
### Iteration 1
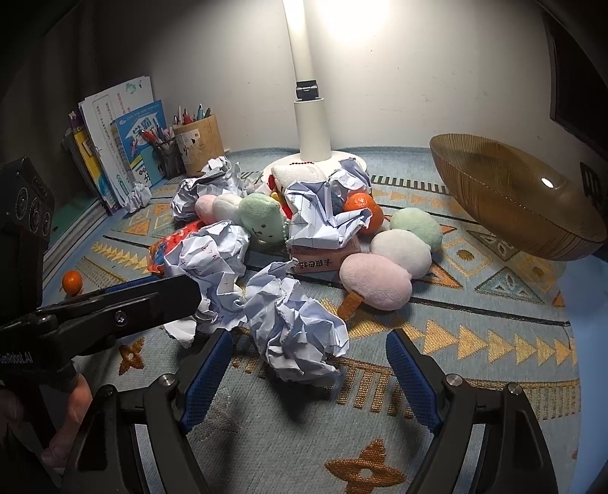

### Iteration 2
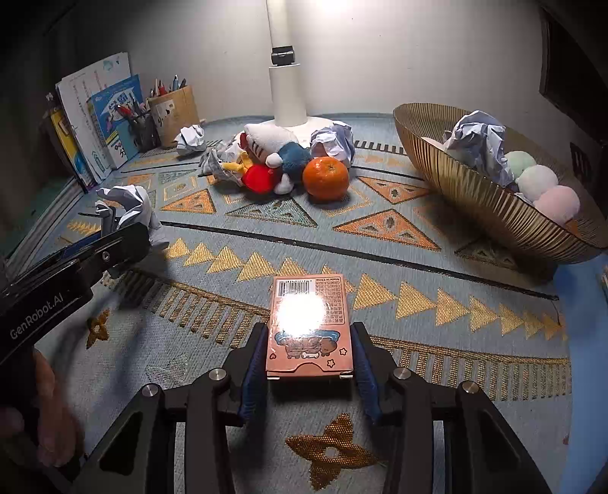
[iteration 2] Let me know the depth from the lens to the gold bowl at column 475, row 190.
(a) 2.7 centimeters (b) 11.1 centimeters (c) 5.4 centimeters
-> (b)
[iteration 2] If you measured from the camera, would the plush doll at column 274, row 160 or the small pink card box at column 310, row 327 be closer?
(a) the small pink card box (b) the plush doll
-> (a)
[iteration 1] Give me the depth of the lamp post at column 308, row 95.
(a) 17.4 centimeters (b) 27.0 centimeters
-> (b)
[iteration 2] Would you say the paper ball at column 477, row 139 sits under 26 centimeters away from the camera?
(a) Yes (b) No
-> (a)
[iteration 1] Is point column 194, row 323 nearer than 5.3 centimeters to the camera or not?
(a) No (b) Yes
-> (a)
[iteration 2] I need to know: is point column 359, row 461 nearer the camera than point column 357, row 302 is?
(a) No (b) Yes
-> (b)
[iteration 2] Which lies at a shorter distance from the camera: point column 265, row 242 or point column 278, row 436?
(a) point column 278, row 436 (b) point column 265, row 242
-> (a)
